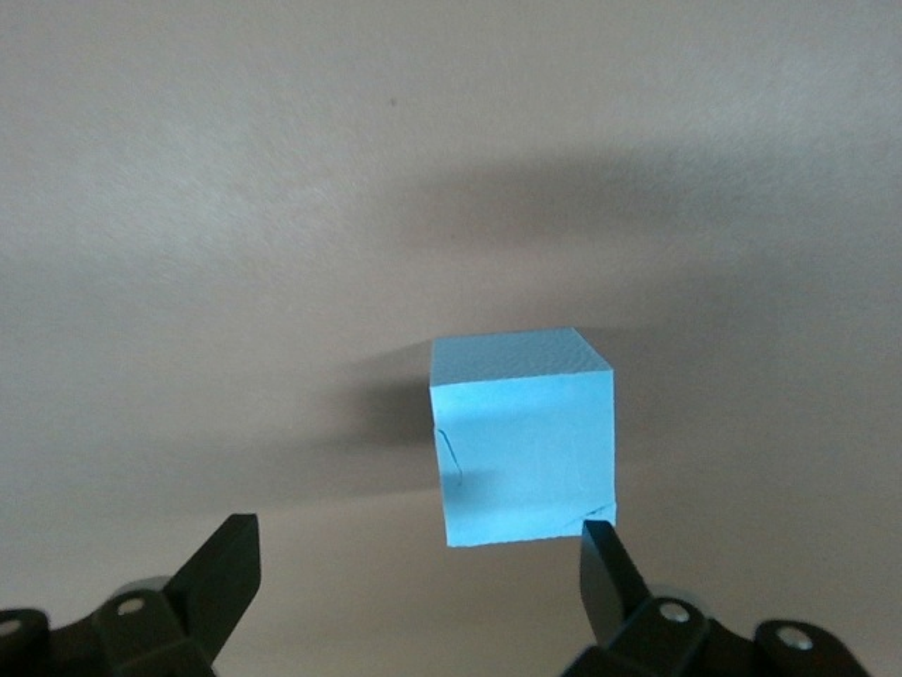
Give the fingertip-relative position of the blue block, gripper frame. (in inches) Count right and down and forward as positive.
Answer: (1.2, -1.8, 0.4)
